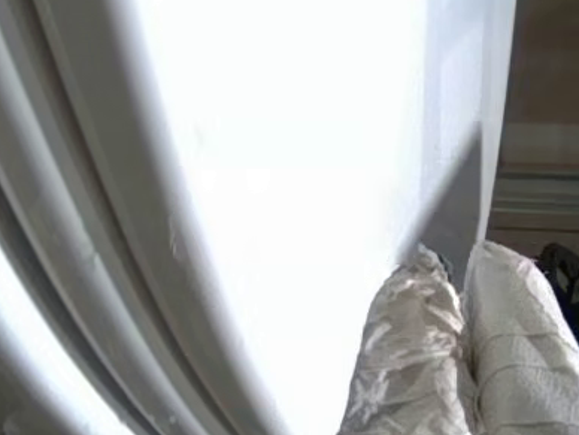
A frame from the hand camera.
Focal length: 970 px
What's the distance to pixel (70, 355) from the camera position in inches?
7.3 in
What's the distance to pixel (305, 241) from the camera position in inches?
8.1 in
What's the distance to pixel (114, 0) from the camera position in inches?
5.5 in
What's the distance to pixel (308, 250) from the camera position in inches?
8.3 in
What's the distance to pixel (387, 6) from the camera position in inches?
9.9 in
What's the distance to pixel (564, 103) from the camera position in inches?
71.1 in
